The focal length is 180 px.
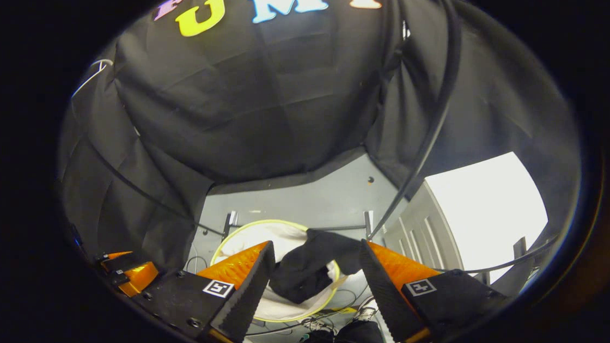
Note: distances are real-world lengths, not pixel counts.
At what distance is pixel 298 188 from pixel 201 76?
938mm

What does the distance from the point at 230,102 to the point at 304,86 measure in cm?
37.5

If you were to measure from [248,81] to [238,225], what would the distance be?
0.903 meters

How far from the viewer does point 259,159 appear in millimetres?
1062

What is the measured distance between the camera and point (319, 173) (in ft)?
3.836

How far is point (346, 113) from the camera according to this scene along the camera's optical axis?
90.0cm

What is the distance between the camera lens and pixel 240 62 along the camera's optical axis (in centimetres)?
61.6

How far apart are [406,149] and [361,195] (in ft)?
1.375

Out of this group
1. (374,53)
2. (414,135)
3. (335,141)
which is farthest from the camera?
(335,141)

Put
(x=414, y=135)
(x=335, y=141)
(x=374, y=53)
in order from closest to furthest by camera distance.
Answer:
(x=374, y=53) < (x=414, y=135) < (x=335, y=141)

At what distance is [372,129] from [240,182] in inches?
39.75

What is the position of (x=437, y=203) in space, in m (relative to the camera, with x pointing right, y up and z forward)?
(0.287, -0.081, 0.295)

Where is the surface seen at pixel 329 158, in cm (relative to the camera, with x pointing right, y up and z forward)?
(16.6, 10.0, 118.7)

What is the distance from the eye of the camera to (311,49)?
60.1cm

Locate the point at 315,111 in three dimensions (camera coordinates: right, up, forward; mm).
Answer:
(51, 353, 853)

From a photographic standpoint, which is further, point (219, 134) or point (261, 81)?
point (219, 134)

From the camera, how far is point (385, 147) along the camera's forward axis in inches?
40.74

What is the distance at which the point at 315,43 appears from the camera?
22.66 inches

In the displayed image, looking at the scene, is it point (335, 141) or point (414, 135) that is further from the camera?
point (335, 141)

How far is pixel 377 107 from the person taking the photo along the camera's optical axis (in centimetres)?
95.3

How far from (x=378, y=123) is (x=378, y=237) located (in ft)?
2.557

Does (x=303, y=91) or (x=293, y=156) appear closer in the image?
(x=303, y=91)

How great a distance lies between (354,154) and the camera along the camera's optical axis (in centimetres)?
123.6
